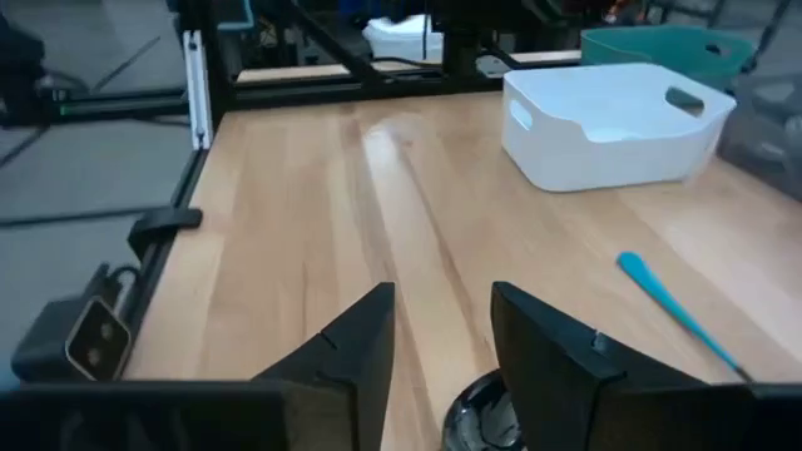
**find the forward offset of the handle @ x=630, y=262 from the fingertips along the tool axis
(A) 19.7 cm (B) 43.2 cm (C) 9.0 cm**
A

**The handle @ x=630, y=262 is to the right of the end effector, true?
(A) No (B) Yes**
B

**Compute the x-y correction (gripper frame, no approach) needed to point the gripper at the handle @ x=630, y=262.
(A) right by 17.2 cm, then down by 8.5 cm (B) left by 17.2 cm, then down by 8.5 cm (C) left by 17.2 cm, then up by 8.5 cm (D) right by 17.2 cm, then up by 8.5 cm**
A

